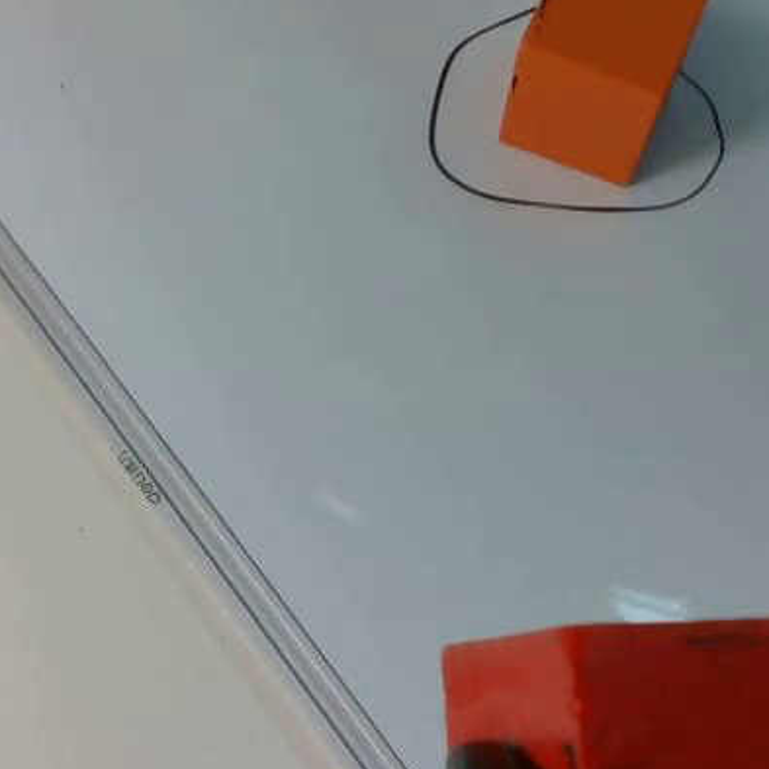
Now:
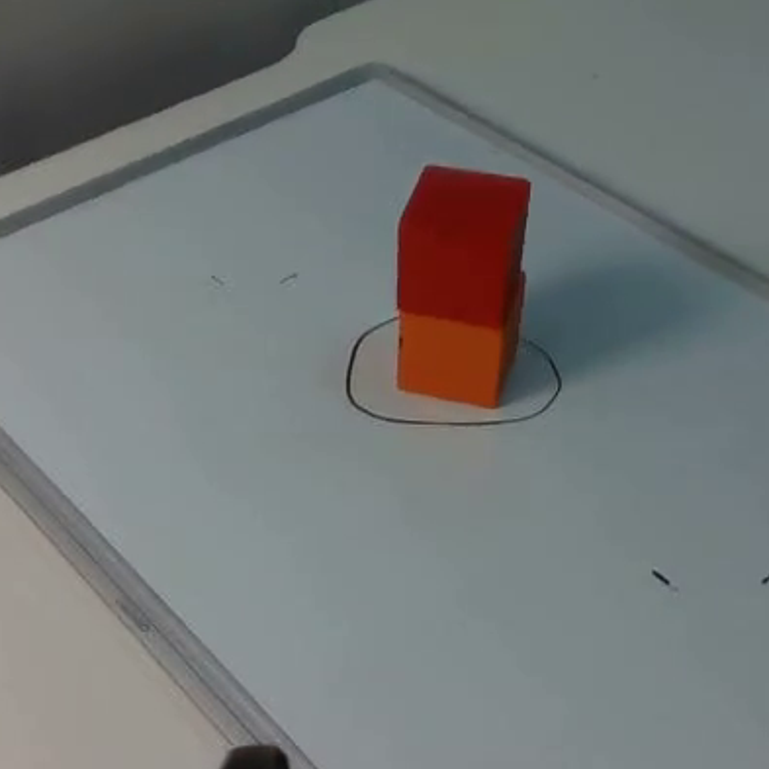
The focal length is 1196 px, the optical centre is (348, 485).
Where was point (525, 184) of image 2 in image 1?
out of view
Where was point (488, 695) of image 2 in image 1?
[583, 626]
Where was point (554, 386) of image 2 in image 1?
[715, 152]
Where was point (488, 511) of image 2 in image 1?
[606, 349]
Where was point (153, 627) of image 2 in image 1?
[158, 486]
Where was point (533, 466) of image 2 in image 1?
[672, 282]
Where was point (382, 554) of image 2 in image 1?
[461, 404]
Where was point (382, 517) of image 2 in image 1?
[464, 347]
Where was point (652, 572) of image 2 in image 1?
out of view
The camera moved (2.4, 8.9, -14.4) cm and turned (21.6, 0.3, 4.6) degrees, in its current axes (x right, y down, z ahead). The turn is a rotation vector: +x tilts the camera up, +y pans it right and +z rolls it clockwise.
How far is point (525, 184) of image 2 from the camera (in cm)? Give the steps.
In image 1: out of view, so can't triangulate
Depth ≈ 54.1 cm
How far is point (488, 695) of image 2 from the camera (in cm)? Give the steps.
In image 1: (583, 626)
Lens distortion: small
With the camera's turn undone = (583, 626) rotated by (-21.6, -0.3, -4.6) degrees = (637, 1106)
Disparity in y = 1106 - 695 = 411 px
Pixels from centre = 1106 - 485 = 621 px
Depth = (focal length × move down - pixels from centre × move ahead) / disparity = (1196 × 8.9 - 621 × (-14.4)) / 411 = (10644.4 - (-8942.4)) / 411 = 19586.8 / 411 = 47.7 cm
